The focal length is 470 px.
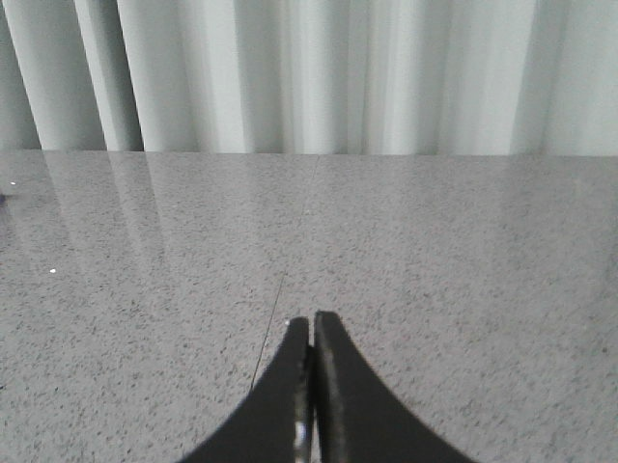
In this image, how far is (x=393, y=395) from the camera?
0.258ft

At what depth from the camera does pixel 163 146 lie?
75.9 cm

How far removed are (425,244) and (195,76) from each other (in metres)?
0.449

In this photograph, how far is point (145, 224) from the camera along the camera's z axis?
52.5 centimetres

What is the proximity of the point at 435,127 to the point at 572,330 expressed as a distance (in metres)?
0.427

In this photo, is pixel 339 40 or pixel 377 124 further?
pixel 377 124

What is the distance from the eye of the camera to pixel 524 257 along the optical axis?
0.442m

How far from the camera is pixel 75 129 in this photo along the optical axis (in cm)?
77.6

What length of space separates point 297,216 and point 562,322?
10.91 inches

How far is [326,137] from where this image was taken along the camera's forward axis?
0.715 metres

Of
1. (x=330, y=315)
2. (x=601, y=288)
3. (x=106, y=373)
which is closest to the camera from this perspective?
(x=330, y=315)

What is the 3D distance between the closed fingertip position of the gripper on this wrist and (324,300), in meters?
0.277

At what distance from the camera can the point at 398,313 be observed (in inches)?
14.73

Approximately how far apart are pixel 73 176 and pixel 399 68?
0.473 metres

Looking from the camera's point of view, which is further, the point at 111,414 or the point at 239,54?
the point at 239,54

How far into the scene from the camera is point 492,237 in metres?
0.477

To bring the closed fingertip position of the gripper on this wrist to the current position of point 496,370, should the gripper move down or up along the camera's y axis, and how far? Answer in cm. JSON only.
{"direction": "down", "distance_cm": 6.8}

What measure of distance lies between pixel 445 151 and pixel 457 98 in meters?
0.082

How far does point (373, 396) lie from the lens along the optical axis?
0.077 metres

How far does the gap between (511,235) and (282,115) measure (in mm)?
396

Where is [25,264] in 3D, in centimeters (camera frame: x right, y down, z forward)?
(-26.6, 4.2, 45.6)

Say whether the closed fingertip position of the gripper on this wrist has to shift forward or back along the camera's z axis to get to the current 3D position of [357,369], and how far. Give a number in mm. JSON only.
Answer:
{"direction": "back", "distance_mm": 30}

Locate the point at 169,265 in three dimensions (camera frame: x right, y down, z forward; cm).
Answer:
(-12.7, 4.2, 44.5)

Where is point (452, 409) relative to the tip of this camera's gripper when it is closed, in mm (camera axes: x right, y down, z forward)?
(86, 83, 173)

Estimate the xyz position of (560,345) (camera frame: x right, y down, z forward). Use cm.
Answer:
(17.9, 8.8, 33.7)

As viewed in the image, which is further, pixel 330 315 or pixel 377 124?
pixel 377 124

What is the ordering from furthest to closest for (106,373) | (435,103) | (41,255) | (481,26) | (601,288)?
1. (435,103)
2. (481,26)
3. (41,255)
4. (601,288)
5. (106,373)
